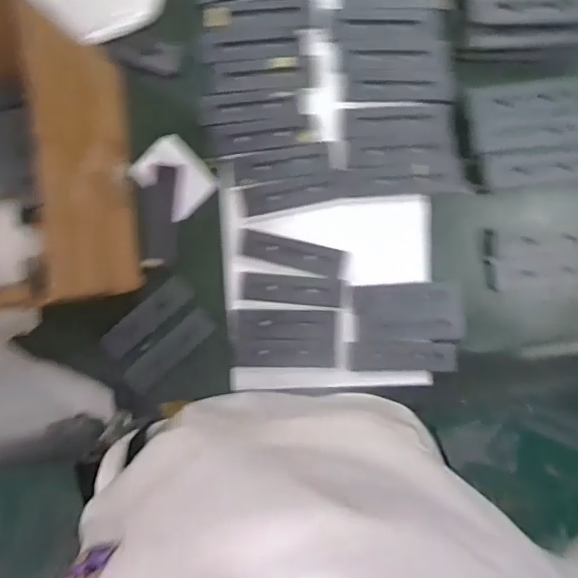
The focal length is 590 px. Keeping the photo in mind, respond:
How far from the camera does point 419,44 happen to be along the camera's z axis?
58.5 centimetres

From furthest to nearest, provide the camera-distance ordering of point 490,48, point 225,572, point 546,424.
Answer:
point 546,424
point 490,48
point 225,572

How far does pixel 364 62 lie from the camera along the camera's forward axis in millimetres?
594

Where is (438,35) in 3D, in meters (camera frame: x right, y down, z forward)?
(0.148, -0.251, 0.581)

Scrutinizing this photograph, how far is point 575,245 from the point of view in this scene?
59.4cm

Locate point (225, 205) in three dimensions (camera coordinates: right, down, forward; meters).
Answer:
(-0.066, -0.087, 0.614)

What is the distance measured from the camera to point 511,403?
138.2cm

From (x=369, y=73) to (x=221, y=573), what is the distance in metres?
0.486

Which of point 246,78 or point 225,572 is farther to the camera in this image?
point 246,78

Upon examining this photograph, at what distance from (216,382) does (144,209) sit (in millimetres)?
196

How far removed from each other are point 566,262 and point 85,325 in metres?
0.492

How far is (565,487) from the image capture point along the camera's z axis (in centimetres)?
137.0

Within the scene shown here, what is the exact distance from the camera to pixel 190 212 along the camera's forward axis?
617mm

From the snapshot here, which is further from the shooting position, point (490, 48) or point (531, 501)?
point (531, 501)

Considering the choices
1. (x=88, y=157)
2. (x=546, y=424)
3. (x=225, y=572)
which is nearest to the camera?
(x=225, y=572)

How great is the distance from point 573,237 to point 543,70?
6.53 inches

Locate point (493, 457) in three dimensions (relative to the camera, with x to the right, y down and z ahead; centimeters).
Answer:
(48.7, 40.1, 139.9)

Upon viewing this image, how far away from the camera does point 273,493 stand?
1.101 ft

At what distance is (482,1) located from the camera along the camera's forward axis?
1.826 ft

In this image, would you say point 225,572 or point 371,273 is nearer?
point 225,572

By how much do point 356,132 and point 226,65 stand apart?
0.149 m

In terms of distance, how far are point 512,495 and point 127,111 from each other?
3.954ft

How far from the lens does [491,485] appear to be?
1326mm
